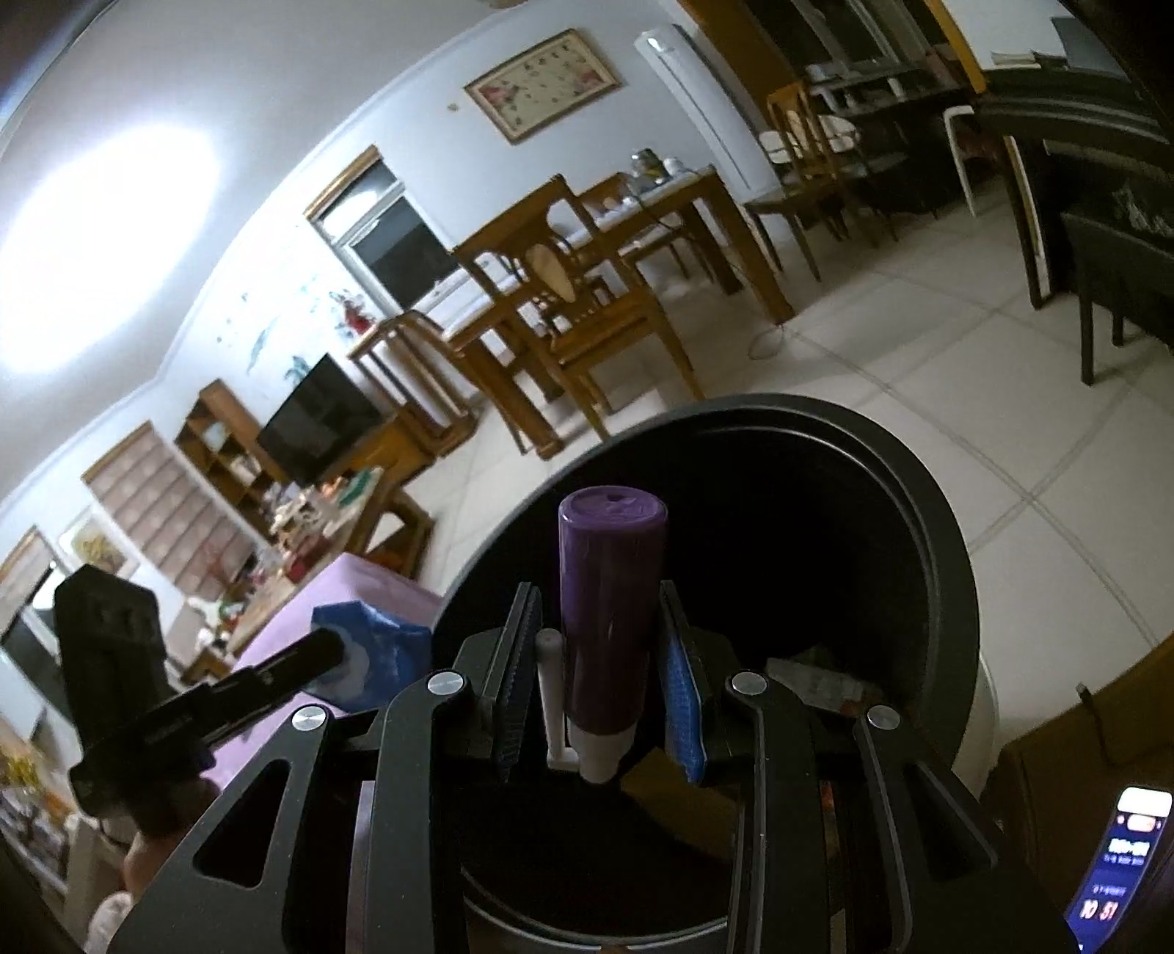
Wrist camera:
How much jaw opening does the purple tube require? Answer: 2 cm
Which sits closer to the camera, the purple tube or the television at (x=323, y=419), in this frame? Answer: the purple tube
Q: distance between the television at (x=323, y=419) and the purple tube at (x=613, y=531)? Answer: 401 cm
